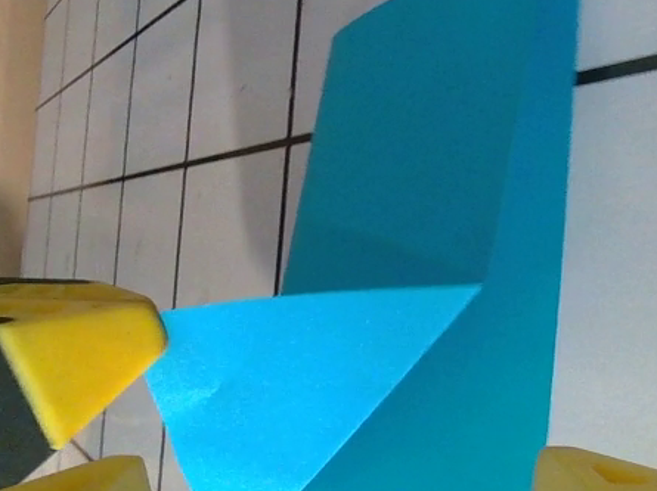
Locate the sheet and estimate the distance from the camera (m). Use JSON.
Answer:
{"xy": [443, 202], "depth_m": 0.161}

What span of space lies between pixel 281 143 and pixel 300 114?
0.053ft

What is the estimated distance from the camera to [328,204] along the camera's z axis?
0.653ft

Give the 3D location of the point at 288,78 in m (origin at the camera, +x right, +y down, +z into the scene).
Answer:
(-0.017, -0.070, 0.248)

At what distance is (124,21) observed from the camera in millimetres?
425

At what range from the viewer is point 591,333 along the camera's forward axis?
0.14 m

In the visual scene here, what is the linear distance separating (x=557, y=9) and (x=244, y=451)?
14.5 centimetres

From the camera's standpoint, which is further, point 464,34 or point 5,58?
point 5,58

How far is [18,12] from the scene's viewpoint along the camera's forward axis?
0.70m

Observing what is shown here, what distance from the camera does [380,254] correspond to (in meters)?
0.17

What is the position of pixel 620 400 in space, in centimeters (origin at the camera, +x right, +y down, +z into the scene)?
(6.6, 3.5, 13.0)

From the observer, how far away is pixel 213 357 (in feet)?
0.52

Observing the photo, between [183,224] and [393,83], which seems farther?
[183,224]

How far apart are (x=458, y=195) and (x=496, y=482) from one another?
0.08m

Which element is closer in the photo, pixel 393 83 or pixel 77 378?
pixel 77 378

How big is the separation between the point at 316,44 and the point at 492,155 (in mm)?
111

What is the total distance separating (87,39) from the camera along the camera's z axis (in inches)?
19.67

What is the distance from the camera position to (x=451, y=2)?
17.1cm
